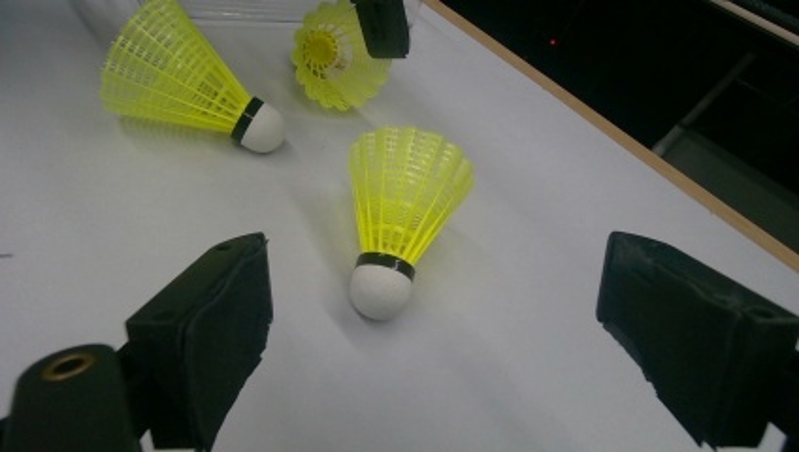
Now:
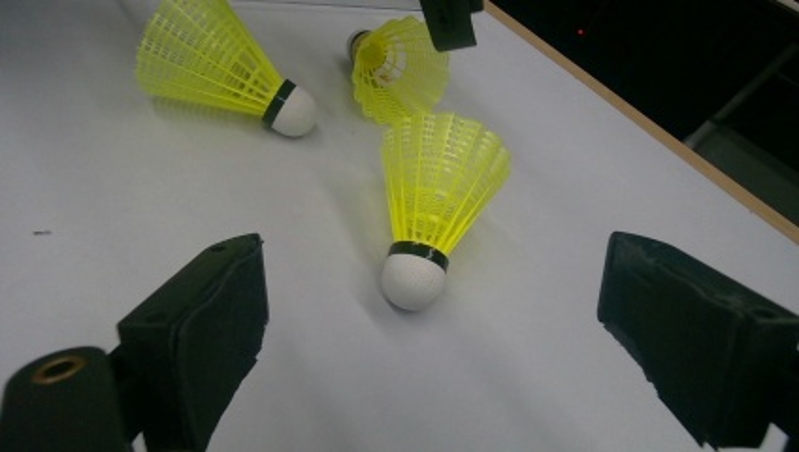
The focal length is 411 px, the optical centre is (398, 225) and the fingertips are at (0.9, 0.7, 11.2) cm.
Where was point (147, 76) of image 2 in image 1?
[113, 96]
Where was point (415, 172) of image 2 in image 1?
[380, 184]
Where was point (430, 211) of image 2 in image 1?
[395, 222]
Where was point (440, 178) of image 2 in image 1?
[405, 190]
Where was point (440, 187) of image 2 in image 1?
[404, 198]
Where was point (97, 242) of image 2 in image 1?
[62, 263]
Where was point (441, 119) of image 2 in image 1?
[404, 133]
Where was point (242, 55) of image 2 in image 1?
[208, 74]
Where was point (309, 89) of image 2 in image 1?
[278, 106]
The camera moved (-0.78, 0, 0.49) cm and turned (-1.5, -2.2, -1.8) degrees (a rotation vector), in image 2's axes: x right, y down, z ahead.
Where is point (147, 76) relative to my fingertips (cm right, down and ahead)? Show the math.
Same point in image 1: (113, 96)
Lens distortion: small
Corrected for the turn = (113, 96) rotated by (1.5, 2.2, 1.8) degrees = (138, 79)
Shift in x = 138 - 147 = -9 px, too small to triangulate
Depth ≈ 18.8 cm
Right of the camera = (x - centre x) × depth / focal length = (147 - 398) × 18.8 / 411 = -11.5 cm
Down from the camera = (y - centre y) × depth / focal length = (76 - 225) × 18.8 / 411 = -6.8 cm
From the fingertips = (right, down, depth) - fingertips = (-11.5, -6.8, 18.8) - (0.9, 0.7, 11.2) = (-12.4, -7.5, 7.6) cm
Between the fingers? no
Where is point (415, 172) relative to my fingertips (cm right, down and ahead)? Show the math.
Same point in image 1: (380, 184)
Lens distortion: small
Corrected for the turn = (380, 184) rotated by (1.5, 2.2, 1.8) degrees = (397, 173)
Shift in x = 397 - 415 = -18 px
Pixels from centre = 397 - 398 = -1 px
Depth = (focal length × move right - pixels from centre × move ahead) / shift = (411 × (-0.78) - (-1) × 0.49) / (-18) = (-320.58 - (-0.49)) / (-18) = -320.09 / (-18) = 17.8 cm
Right of the camera = (x - centre x) × depth / focal length = (415 - 398) × 17.8 / 411 = 0.7 cm
Down from the camera = (y - centre y) × depth / focal length = (172 - 225) × 17.8 / 411 = -2.3 cm
From the fingertips = (right, down, depth) - fingertips = (0.7, -2.3, 17.8) - (0.9, 0.7, 11.2) = (-0.2, -3.0, 6.6) cm
Between the fingers? no
